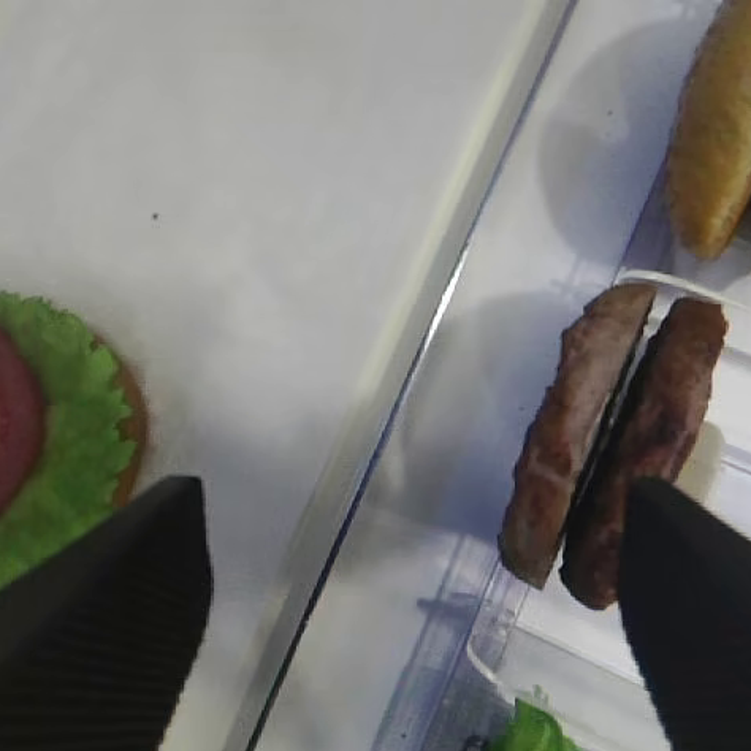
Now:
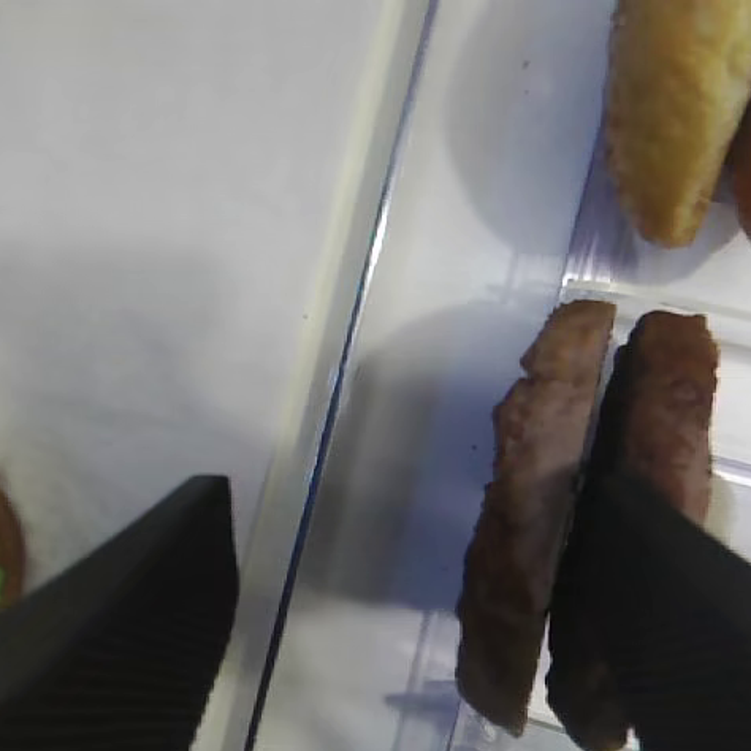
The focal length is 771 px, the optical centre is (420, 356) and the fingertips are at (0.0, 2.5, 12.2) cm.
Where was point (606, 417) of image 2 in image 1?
[641, 368]
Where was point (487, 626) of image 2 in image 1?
[535, 481]
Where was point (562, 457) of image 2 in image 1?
[608, 366]
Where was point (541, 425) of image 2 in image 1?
[596, 343]
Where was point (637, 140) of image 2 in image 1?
[690, 165]
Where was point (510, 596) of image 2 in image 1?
[556, 459]
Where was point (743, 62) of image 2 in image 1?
out of view
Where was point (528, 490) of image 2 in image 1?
[581, 383]
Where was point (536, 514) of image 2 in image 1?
[584, 400]
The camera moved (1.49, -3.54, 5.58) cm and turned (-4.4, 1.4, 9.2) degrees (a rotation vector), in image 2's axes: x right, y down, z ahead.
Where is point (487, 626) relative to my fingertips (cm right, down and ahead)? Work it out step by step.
In image 1: (535, 481)
Lens distortion: small
With the camera's turn undone = (535, 481) rotated by (4.4, -1.4, -9.2) degrees = (529, 403)
Disparity in y = 403 - 626 = -223 px
Pixels from centre = 403 - 356 = 47 px
Depth = (focal length * move down - pixels from centre * move ahead) / disparity = (771 * (-3.54) - 47 * 5.58) / (-223) = (-2729.34 - 262.26) / (-223) = -2991.6 / (-223) = 13.4 cm
Right of the camera = (x - centre x) * depth / focal length = (487 - 420) * 13.4 / 771 = 1.2 cm
Down from the camera = (y - centre y) * depth / focal length = (626 - 356) * 13.4 / 771 = 4.7 cm
Offset = (right, down, depth) - fingertips = (1.2, 4.7, 13.4) - (0.0, 2.5, 12.2) = (1.2, 2.2, 1.2) cm
Between the fingers? no
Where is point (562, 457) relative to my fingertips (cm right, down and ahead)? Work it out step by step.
In image 1: (608, 366)
Lens distortion: small
With the camera's turn undone = (608, 366) rotated by (4.4, -1.4, -9.2) degrees = (583, 278)
Disparity in y = 278 - 457 = -179 px
Pixels from centre = 278 - 356 = -78 px
Depth = (focal length * move down - pixels from centre * move ahead) / disparity = (771 * (-3.54) - (-78) * 5.58) / (-179) = (-2729.34 - (-435.24)) / (-179) = -2294.1 / (-179) = 12.8 cm
Right of the camera = (x - centre x) * depth / focal length = (562 - 420) * 12.8 / 771 = 2.4 cm
Down from the camera = (y - centre y) * depth / focal length = (457 - 356) * 12.8 / 771 = 1.7 cm
Offset = (right, down, depth) - fingertips = (2.4, 1.7, 12.8) - (0.0, 2.5, 12.2) = (2.4, -0.8, 0.6) cm
Between the fingers? maybe
